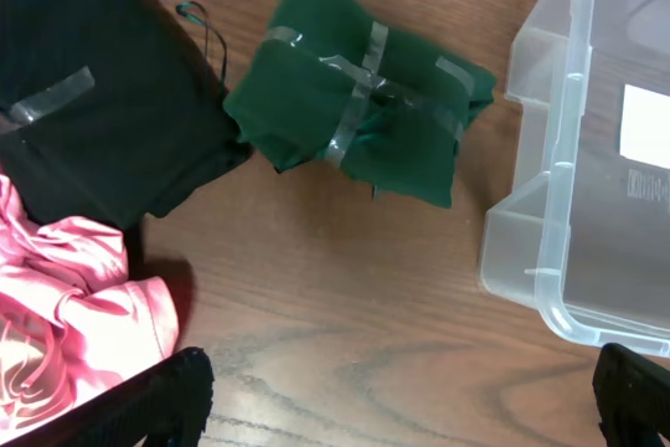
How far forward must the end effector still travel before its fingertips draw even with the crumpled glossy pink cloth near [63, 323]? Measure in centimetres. ~11.3 cm
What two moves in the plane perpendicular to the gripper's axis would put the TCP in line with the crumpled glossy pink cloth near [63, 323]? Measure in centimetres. 19.5 cm left and 8.3 cm down
